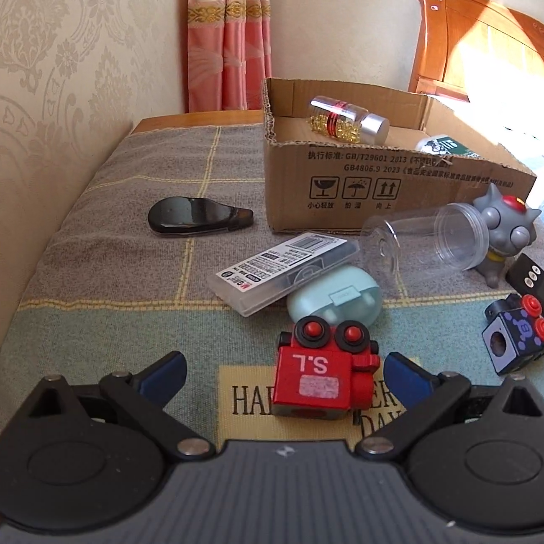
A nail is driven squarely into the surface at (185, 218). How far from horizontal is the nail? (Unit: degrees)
85 degrees

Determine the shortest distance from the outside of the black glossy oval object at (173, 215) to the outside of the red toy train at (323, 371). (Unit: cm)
11.2 cm

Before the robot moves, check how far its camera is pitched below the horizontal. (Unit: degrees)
48 degrees

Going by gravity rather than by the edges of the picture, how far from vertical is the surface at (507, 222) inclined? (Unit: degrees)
31 degrees

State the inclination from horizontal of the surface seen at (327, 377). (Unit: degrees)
3 degrees

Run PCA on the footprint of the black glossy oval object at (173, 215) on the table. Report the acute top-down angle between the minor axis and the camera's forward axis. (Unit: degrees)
4 degrees

